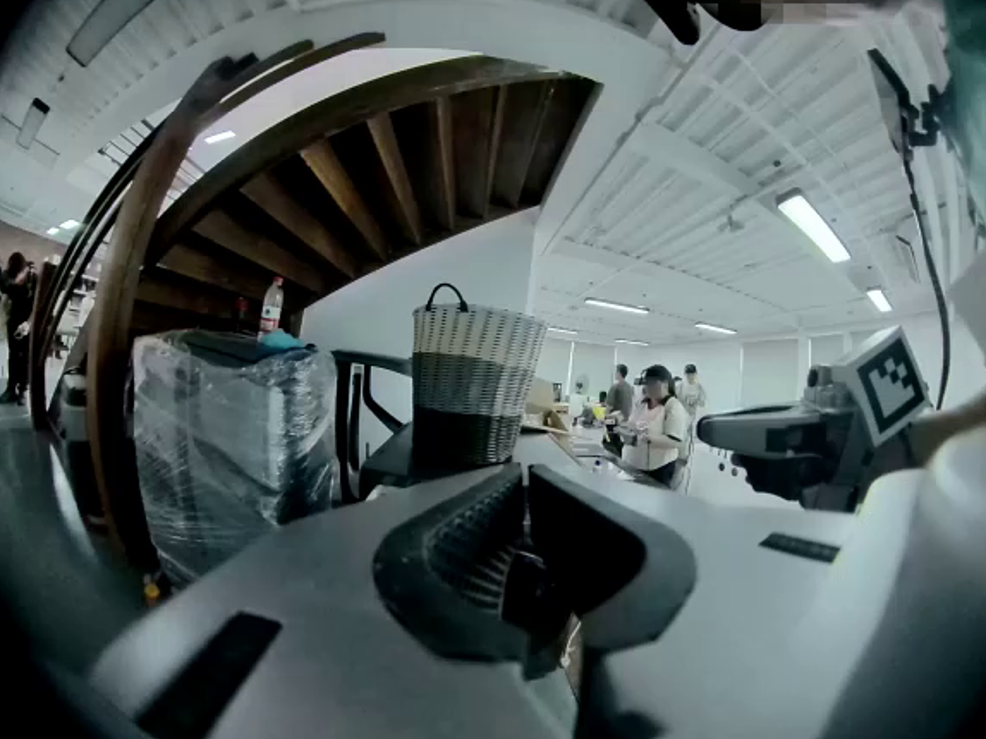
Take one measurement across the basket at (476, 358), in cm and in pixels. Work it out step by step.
Actual size: about 34.1 cm
Opposite edges: (412, 367), (527, 397)
Apparent size = sqrt((527 - 412)^2 + (397 - 367)^2) = 119 px
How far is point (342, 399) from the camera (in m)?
1.244
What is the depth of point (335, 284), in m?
1.773
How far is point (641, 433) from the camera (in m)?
1.541
